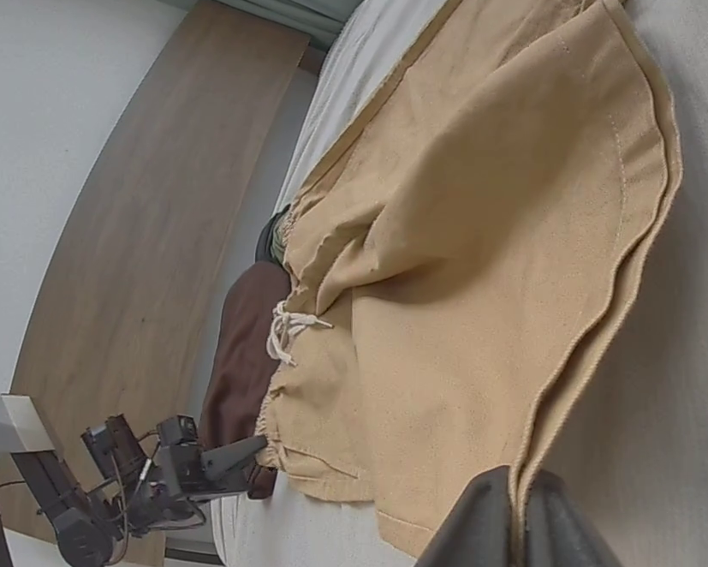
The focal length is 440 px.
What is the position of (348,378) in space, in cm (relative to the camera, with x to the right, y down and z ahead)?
(-0.6, 7.1, 34.2)

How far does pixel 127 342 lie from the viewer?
1.016 meters

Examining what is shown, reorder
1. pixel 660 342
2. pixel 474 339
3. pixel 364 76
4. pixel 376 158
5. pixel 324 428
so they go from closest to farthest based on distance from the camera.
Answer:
pixel 660 342, pixel 474 339, pixel 324 428, pixel 376 158, pixel 364 76

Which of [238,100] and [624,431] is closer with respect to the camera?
[624,431]

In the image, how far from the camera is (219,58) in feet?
4.200

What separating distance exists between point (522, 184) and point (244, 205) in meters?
1.098

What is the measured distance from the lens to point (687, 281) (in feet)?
0.355

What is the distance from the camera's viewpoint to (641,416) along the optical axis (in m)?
0.115

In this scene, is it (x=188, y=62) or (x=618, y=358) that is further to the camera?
(x=188, y=62)

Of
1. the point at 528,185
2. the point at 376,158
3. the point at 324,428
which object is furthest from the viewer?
the point at 376,158

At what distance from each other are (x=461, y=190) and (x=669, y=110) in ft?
0.326

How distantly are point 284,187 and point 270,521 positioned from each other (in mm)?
759

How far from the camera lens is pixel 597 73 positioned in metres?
0.121

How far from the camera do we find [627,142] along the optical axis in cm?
11.6

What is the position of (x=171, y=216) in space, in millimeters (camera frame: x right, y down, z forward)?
(-458, -156, 1124)

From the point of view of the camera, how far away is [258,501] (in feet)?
1.914

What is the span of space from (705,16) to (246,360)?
2.009 feet

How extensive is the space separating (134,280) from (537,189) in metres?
1.072

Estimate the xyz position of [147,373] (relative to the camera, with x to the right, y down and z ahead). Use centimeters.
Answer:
(-46.7, 20.0, 101.2)

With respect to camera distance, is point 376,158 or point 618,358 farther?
point 376,158

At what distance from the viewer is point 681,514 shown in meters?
0.094

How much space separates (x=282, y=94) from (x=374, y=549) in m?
1.293

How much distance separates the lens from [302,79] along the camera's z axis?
4.421ft
